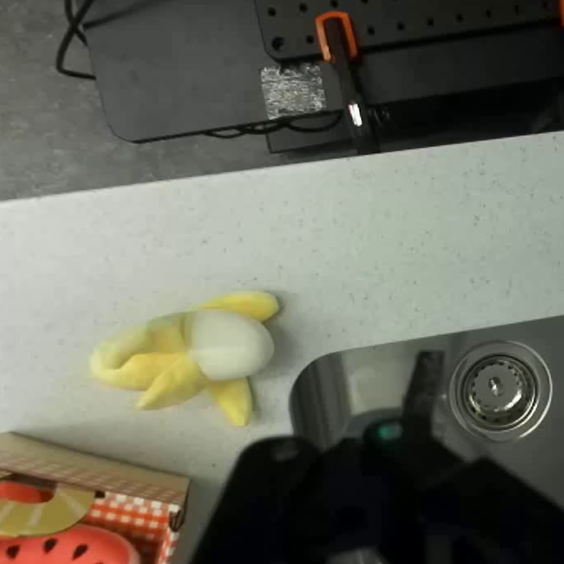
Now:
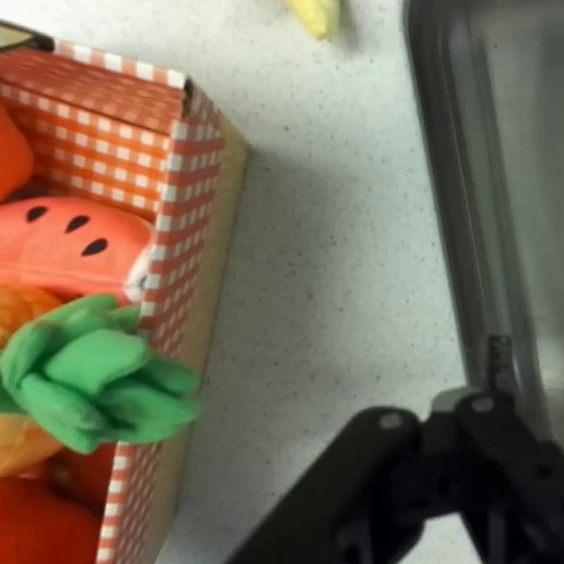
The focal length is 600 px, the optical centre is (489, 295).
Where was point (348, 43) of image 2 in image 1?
[255, 420]
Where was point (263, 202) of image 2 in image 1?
[196, 509]
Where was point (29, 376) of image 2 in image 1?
out of view
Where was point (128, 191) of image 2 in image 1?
[104, 511]
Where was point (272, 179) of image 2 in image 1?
[204, 495]
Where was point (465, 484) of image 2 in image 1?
on the gripper
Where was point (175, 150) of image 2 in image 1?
[172, 545]
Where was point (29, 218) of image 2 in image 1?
[46, 549]
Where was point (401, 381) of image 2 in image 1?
out of view
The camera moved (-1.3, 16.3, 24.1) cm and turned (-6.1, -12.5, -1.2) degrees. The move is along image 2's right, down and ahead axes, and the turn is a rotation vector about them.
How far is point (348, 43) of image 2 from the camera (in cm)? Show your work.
In image 1: (255, 420)
Lens distortion: small
Without the rotation = (255, 420) rotated by (6.1, 12.5, 1.2) degrees = (397, 346)
Shift in y = 346 - 43 = 303 px
Pixels from centre = 346 - 295 = 51 px
Depth = (focal length * move down - pixels from centre * move ahead) / shift = (600 * 16.3 - 51 * 24.1) / 303 = (9780 - 1229.1) / 303 = 8550.9 / 303 = 28.2 cm
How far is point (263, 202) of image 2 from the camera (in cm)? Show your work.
In image 1: (196, 509)
Lens distortion: small
Without the rotation = (196, 509) rotated by (6.1, 12.5, 1.2) degrees = (347, 422)
Shift in y = 422 - 202 = 220 px
Pixels from centre = 422 - 295 = 127 px
Depth = (focal length * move down - pixels from centre * move ahead) / shift = (600 * 16.3 - 127 * 24.1) / 220 = (9780 - 3060.7) / 220 = 6719.3 / 220 = 30.5 cm
